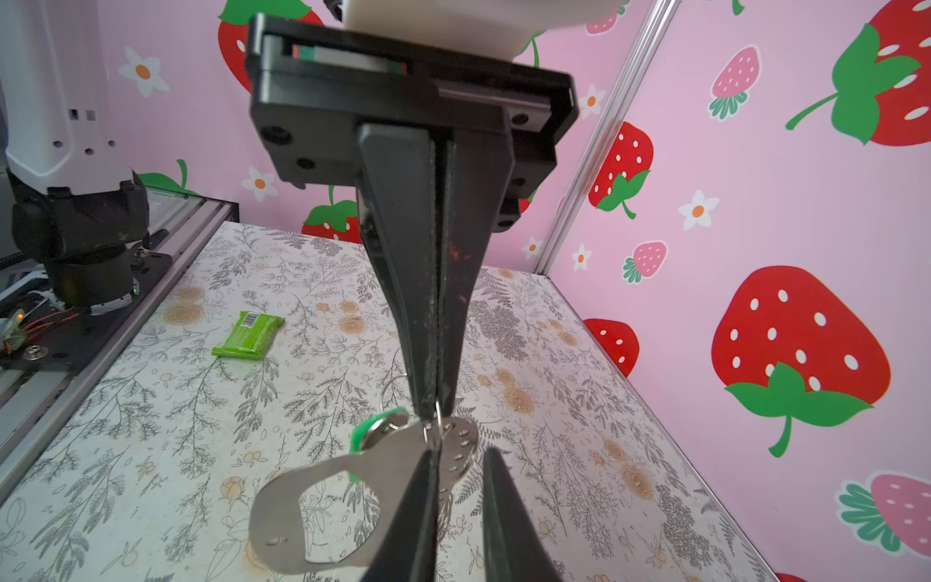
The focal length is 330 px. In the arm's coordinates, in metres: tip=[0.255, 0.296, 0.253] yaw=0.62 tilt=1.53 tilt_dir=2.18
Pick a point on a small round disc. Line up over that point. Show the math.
Small round disc: pixel (461, 443)
Where the gripper would land: below the image
Offset right in the image ≈ 0.008 m
Offset up in the image ≈ 0.019 m
Image right, in the arm's axes = (cos(yaw), sin(yaw)) = (cos(0.62), sin(0.62)) = (0.814, 0.581)
Image up, in the arm's axes = (-sin(yaw), cos(yaw)) = (-0.581, 0.814)
Move = offset right × image right + offset up × image up = 0.008 × (0.814, 0.581) + 0.019 × (-0.581, 0.814) = (-0.005, 0.020) m
Target = tip + move = (0.255, 0.296) + (-0.005, 0.020) = (0.250, 0.316) m
Distance to move = √((-0.005)² + 0.020²) = 0.021 m
Already lined up (within 0.02 m)? 0.021 ≥ 0.02, so no
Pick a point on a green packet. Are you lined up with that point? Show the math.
Green packet: pixel (248, 335)
Where the gripper would land: below the image
Offset right in the image ≈ -0.186 m
Offset up in the image ≈ 0.264 m
Image right, in the arm's axes = (cos(yaw), sin(yaw)) = (cos(0.62), sin(0.62)) = (0.814, 0.581)
Image up, in the arm's axes = (-sin(yaw), cos(yaw)) = (-0.581, 0.814)
Move = offset right × image right + offset up × image up = -0.186 × (0.814, 0.581) + 0.264 × (-0.581, 0.814) = (-0.305, 0.107) m
Target = tip + move = (0.255, 0.296) + (-0.305, 0.107) = (-0.050, 0.403) m
Distance to move = √((-0.305)² + 0.107²) = 0.323 m
Lined up (within 0.02 m)? 0.323 ≥ 0.02, so no
